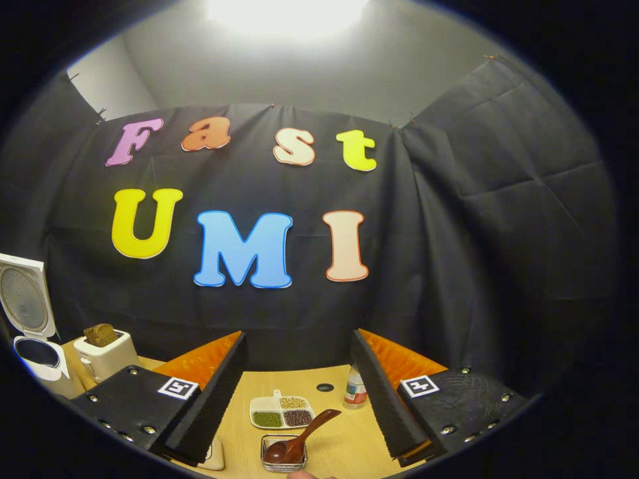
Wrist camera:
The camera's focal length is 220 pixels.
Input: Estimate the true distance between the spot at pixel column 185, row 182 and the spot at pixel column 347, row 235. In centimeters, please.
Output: Just about 69.3 cm.
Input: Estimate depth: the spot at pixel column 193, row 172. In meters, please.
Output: Roughly 0.725 m from the viewpoint.
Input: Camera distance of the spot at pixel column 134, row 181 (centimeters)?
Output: It's about 61.2 cm away.
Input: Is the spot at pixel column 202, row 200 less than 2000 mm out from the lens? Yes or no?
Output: Yes.
